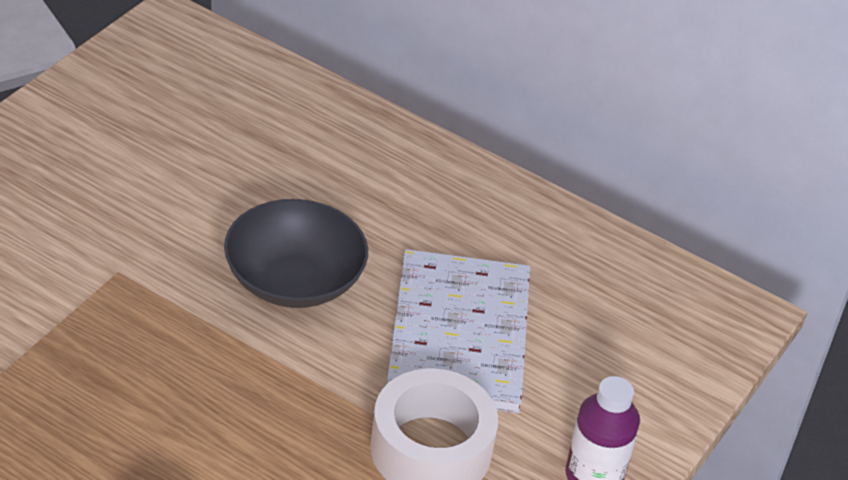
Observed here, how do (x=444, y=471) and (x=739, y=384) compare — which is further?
(x=739, y=384)

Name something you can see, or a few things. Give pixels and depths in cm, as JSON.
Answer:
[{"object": "book", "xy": [463, 322], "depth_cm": 176.6}, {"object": "bottle", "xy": [604, 433], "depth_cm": 159.0}]

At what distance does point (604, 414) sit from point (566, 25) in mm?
529

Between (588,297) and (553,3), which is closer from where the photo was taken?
(588,297)

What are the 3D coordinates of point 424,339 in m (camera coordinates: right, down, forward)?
(0.000, 0.094, 1.744)

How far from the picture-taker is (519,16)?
198.7 cm

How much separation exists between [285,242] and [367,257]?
9.9 centimetres

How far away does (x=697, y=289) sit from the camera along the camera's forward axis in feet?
6.070

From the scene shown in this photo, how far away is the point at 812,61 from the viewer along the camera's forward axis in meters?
1.806

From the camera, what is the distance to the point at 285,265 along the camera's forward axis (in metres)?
1.810

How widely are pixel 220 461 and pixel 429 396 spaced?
0.197 metres

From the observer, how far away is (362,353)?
1742 mm

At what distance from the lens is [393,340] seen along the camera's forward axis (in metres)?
1.741

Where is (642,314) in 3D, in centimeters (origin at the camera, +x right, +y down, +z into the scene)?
(21.6, 7.4, 181.7)

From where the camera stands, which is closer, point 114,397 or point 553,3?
point 114,397

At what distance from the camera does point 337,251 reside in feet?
5.967

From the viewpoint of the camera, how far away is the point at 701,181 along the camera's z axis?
1.972 m

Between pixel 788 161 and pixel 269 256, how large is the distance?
54.1 cm
